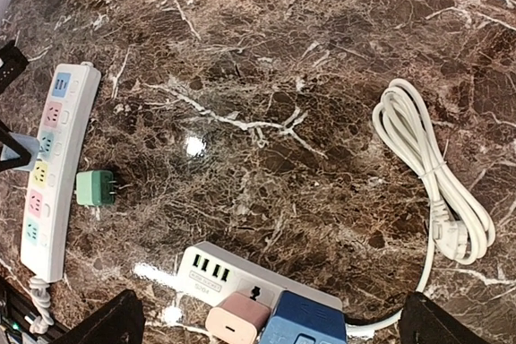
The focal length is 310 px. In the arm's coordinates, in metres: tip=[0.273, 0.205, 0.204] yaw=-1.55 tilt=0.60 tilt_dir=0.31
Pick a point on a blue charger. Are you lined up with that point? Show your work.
Blue charger: at (303, 339)
Where the gripper would land, going straight down: (314, 238)
Gap right in the picture ≈ 0.000 m
Gap up in the picture ≈ -0.061 m
Picture right, in the arm's axes = (cos(yaw), sin(yaw)) = (cos(-1.55), sin(-1.55)) = (0.021, -1.000)
Picture up, in the arm's axes = (-sin(yaw), cos(yaw)) = (1.000, 0.021)
Move = gap right × picture right + gap up × picture up = 0.000 × (0.021, -1.000) + (-0.061) × (1.000, 0.021) = (-0.061, -0.001) m
New position = tip + move = (0.273, 0.205) + (-0.061, -0.001) = (0.212, 0.204) m
Length of the move = √((-0.061)² + (-0.001)²) = 0.061 m
Lined up (within 0.02 m)? 0.061 ≥ 0.02, so no
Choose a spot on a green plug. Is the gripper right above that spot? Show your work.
Green plug: at (94, 184)
Where the gripper would land, going straight down: (314, 238)
Gap right in the picture ≈ -0.245 m
Gap up in the picture ≈ 0.052 m
Picture right, in the arm's axes = (cos(yaw), sin(yaw)) = (cos(-1.55), sin(-1.55)) = (0.021, -1.000)
Picture up, in the arm's axes = (-sin(yaw), cos(yaw)) = (1.000, 0.021)
Move = gap right × picture right + gap up × picture up = -0.245 × (0.021, -1.000) + 0.052 × (1.000, 0.021) = (0.047, 0.246) m
New position = tip + move = (0.273, 0.205) + (0.047, 0.246) = (0.320, 0.451) m
Length of the move = √(0.047² + 0.246²) = 0.250 m
Lined up (within 0.02 m)? 0.250 ≥ 0.02, so no
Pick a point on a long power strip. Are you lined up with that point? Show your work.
Long power strip: at (76, 81)
Where the gripper would land, going straight down: (314, 238)
Gap right in the picture ≈ -0.293 m
Gap up in the picture ≈ 0.184 m
Picture right, in the arm's axes = (cos(yaw), sin(yaw)) = (cos(-1.55), sin(-1.55)) = (0.021, -1.000)
Picture up, in the arm's axes = (-sin(yaw), cos(yaw)) = (1.000, 0.021)
Move = gap right × picture right + gap up × picture up = -0.293 × (0.021, -1.000) + 0.184 × (1.000, 0.021) = (0.178, 0.297) m
New position = tip + move = (0.273, 0.205) + (0.178, 0.297) = (0.451, 0.502) m
Length of the move = √(0.178² + 0.297²) = 0.346 m
Lined up (within 0.02 m)? 0.346 ≥ 0.02, so no
